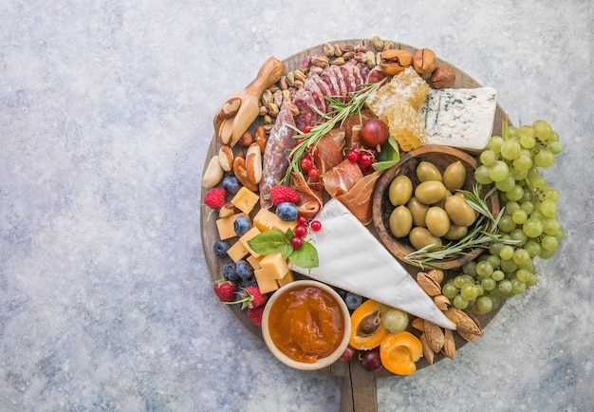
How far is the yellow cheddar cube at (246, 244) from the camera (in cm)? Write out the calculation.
Edges: (254, 226), (254, 257)
True span: about 3.0 cm
Span in the image = 257 - 226 = 31 px
Focal length: about 710 px
Distance from the camera = focal length * true span / span in the image = 710 * 3.0 / 31 = 68.7 cm
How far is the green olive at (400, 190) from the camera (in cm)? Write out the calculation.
Edges: (401, 175), (401, 205)
True span: about 2.8 cm
Span in the image = 205 - 175 = 30 px
Distance from the camera = focal length * true span / span in the image = 710 * 2.8 / 30 = 66.3 cm
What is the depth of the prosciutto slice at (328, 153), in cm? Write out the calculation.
Edges: (332, 129), (327, 170)
True span: about 3.9 cm
Span in the image = sqrt((332 - 327)^2 + (170 - 129)^2) = 41 px
Distance from the camera = focal length * true span / span in the image = 710 * 3.9 / 41 = 67.5 cm
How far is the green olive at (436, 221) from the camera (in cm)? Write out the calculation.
Edges: (437, 206), (437, 237)
True span: about 2.8 cm
Span in the image = 237 - 206 = 31 px
Distance from the camera = focal length * true span / span in the image = 710 * 2.8 / 31 = 64.1 cm
